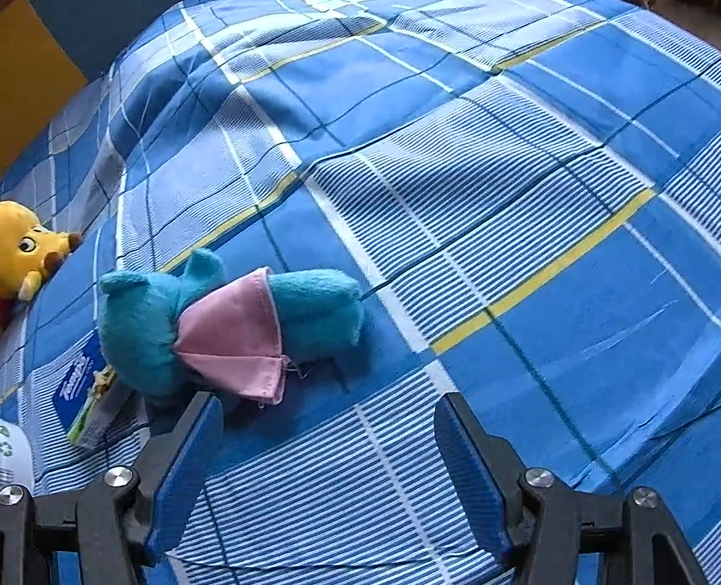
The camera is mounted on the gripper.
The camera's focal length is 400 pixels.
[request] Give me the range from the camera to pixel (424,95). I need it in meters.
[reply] approximately 0.273 m
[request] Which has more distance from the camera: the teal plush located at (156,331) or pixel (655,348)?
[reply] the teal plush located at (156,331)
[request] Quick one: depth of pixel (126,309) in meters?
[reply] approximately 0.176 m
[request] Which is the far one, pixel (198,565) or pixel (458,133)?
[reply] pixel (458,133)
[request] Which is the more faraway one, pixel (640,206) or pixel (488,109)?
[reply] pixel (488,109)
